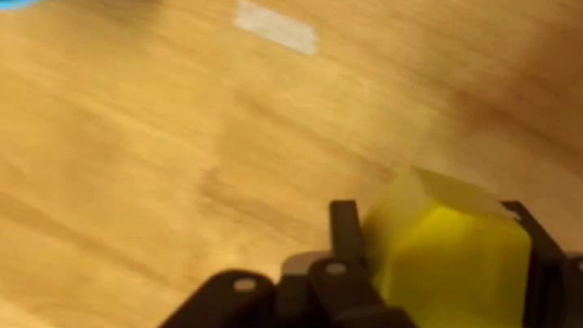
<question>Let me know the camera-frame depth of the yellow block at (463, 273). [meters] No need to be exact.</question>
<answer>The yellow block at (463, 273) sits about 0.14 meters away.</answer>
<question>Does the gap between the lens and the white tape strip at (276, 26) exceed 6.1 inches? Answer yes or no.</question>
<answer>yes</answer>
